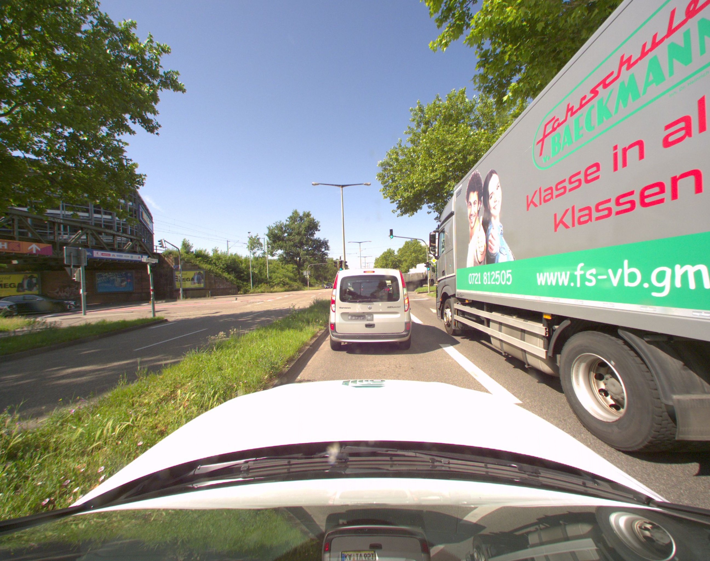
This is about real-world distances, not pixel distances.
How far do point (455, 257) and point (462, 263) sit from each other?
0.70 meters

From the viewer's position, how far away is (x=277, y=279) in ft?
166

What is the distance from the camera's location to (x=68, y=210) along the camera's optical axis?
38.2 ft

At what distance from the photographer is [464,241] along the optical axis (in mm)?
5700

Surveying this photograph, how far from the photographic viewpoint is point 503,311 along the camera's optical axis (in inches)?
179

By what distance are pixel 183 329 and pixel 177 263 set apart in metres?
34.6

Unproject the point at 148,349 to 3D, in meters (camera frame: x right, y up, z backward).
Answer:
(-5.58, -1.84, -7.03)

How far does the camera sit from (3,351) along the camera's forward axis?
7082mm

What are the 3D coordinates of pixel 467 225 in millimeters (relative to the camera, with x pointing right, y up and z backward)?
(2249, 1106, -5573)

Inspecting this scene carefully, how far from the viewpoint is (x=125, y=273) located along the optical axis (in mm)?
35179

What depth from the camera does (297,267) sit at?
73.7 meters

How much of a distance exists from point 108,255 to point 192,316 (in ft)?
79.2

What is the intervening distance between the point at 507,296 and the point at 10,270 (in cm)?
4947

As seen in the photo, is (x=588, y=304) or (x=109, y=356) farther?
(x=109, y=356)

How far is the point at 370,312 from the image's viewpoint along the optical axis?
213 inches

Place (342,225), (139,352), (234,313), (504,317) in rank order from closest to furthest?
(504,317) → (139,352) → (234,313) → (342,225)

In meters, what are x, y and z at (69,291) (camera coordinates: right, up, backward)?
(-35.65, -1.46, -32.64)

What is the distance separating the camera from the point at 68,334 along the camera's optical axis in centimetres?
891

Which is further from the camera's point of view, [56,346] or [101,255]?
[101,255]

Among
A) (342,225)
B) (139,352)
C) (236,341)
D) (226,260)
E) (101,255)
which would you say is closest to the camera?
(236,341)

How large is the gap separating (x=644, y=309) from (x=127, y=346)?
34.8 feet

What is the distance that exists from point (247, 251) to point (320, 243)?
889 inches

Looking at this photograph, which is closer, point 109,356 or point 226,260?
point 109,356
